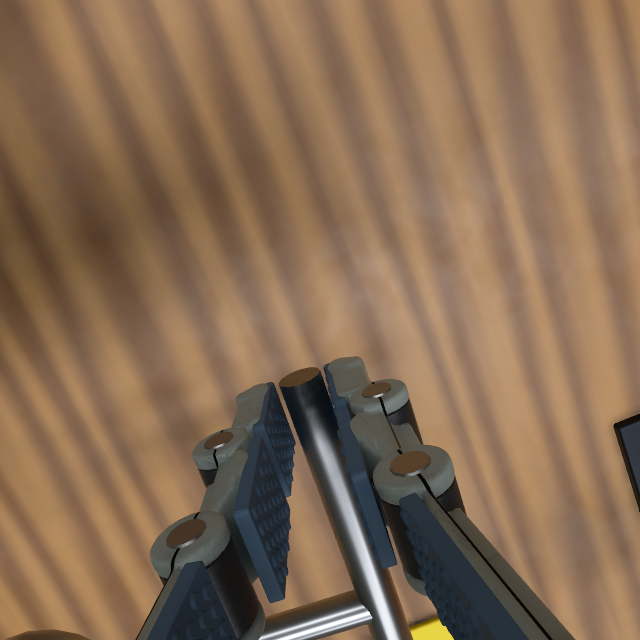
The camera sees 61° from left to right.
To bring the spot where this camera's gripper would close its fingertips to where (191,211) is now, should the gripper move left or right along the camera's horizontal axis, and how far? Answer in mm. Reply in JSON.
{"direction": "left", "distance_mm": 71}

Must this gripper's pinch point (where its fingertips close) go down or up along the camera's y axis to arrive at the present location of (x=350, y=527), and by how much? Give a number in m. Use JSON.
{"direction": "down", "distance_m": 0.035}

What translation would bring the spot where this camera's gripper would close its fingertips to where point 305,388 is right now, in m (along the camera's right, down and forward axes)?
(-0.002, -0.013, 0.001)

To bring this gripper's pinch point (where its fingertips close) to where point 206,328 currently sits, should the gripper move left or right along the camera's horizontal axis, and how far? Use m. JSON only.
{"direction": "left", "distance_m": 0.066}

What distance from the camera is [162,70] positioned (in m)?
0.294

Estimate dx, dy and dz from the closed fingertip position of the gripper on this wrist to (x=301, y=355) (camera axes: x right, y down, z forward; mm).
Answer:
(-9, -12, 170)

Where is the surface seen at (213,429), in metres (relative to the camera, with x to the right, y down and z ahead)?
(-0.067, 0.069, 0.346)

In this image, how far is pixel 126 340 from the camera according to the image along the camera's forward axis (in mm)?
329

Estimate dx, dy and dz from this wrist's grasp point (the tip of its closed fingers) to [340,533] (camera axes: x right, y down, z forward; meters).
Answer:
(0.010, 0.037, 0.015)

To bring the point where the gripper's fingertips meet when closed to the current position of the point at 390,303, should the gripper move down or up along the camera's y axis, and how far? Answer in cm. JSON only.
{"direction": "up", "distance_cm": 4.4}

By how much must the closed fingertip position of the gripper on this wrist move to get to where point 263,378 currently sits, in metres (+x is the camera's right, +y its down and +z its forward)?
(-0.032, 0.003, 0.172)

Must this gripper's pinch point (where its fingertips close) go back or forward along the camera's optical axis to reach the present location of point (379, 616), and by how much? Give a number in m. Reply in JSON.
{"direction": "forward", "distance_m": 0.022}

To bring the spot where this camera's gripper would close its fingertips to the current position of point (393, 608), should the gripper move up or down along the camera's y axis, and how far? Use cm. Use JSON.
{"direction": "down", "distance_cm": 6.7}

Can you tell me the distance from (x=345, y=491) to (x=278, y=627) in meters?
0.060

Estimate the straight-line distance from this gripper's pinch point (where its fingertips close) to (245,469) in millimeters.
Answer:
40

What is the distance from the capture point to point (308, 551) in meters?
0.371

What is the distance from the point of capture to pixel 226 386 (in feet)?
1.113

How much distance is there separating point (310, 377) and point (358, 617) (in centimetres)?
9.0

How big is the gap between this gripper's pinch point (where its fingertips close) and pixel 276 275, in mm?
169
